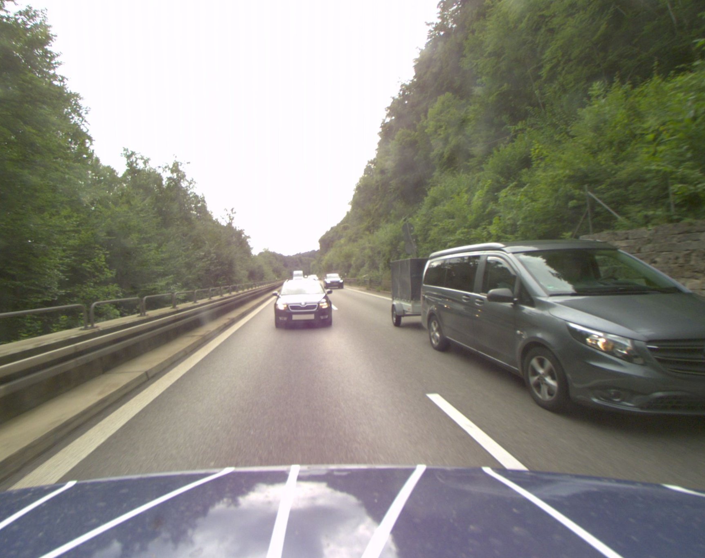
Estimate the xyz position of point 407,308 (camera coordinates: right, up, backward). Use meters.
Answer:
(1.22, -0.71, -9.19)

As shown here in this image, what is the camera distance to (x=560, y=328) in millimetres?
5785

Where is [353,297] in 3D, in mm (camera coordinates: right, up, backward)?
(-175, -1263, -25558)

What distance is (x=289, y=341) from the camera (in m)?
9.54

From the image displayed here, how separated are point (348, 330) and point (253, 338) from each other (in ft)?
9.34

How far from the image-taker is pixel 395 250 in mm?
31054

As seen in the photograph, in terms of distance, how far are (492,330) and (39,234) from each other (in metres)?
12.3

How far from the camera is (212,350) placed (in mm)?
8333

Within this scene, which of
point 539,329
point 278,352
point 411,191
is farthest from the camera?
point 411,191

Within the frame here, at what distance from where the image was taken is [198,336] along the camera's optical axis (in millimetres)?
9681

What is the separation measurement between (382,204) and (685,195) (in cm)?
5888

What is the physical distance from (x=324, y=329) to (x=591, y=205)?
27.3ft

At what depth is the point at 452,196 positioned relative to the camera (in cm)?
2232

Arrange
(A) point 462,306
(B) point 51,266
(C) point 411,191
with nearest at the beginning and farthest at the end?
(A) point 462,306
(B) point 51,266
(C) point 411,191

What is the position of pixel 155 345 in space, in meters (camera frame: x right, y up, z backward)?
(-4.25, -1.43, -7.41)

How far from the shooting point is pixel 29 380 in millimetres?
3556

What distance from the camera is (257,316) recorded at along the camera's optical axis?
50.9ft

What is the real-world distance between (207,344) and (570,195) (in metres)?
11.2

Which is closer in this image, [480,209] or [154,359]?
[154,359]

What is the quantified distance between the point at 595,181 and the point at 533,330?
8.63 metres

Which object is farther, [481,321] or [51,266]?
[51,266]

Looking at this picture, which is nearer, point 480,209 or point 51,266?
point 51,266

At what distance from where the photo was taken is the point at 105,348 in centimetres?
518
